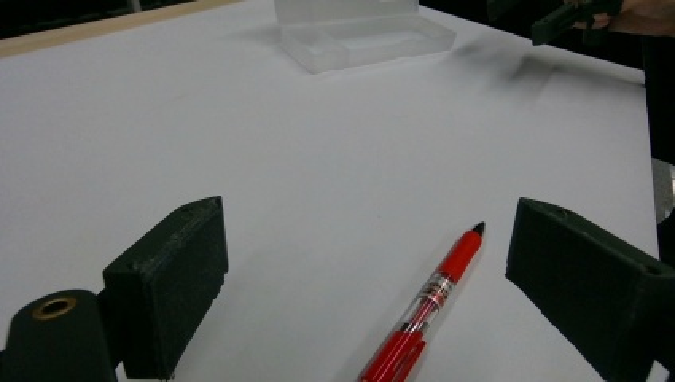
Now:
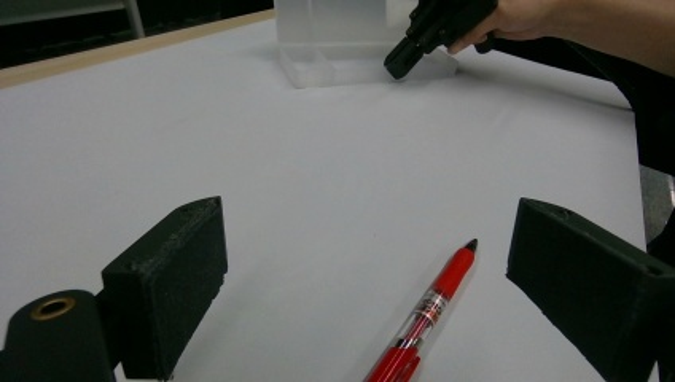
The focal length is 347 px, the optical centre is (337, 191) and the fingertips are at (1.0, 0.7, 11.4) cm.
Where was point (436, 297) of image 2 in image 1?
[442, 281]
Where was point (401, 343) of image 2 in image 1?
[407, 327]
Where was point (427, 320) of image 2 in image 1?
[433, 304]
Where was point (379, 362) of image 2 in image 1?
[383, 346]
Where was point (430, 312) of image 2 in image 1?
[436, 296]
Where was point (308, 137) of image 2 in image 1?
[314, 121]
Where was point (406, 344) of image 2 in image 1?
[411, 328]
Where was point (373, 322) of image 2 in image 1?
[377, 305]
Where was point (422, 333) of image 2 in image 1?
[428, 317]
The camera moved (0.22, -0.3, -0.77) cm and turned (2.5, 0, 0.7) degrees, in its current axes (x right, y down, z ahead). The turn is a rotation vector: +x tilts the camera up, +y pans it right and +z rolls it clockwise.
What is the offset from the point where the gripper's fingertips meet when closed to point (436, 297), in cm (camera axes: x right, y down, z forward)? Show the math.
Same point in image 1: (442, 281)
Lens distortion: small
With the camera's turn undone = (442, 281) rotated by (-2.5, 0, -0.7) degrees = (444, 296)
Disparity in x = 444 − 436 = 8 px, too small to triangulate
Estimated depth ≈ 18.2 cm
Right of the camera = (x − centre x) × depth / focal length = (436 − 337) × 18.2 / 347 = 5.2 cm
Down from the camera = (y − centre y) × depth / focal length = (297 − 191) × 18.2 / 347 = 5.6 cm
Offset = (right, down, depth) − fingertips = (5.2, 5.6, 18.2) − (1.0, 0.7, 11.4) = (4.2, 4.9, 6.8) cm
Between the fingers? no
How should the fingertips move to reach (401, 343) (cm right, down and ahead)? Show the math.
Same point in image 1: (407, 327)
Lens distortion: small
With the camera's turn undone = (407, 327) rotated by (-2.5, 0, -0.7) degrees = (410, 344)
Disparity in x = 410 − 401 = 9 px, too small to triangulate
Estimated depth ≈ 16.3 cm
Right of the camera = (x − centre x) × depth / focal length = (401 − 337) × 16.3 / 347 = 3.0 cm
Down from the camera = (y − centre y) × depth / focal length = (343 − 191) × 16.3 / 347 = 7.1 cm
Offset = (right, down, depth) − fingertips = (3.0, 7.1, 16.3) − (1.0, 0.7, 11.4) = (2.0, 6.4, 4.9) cm
Between the fingers? no
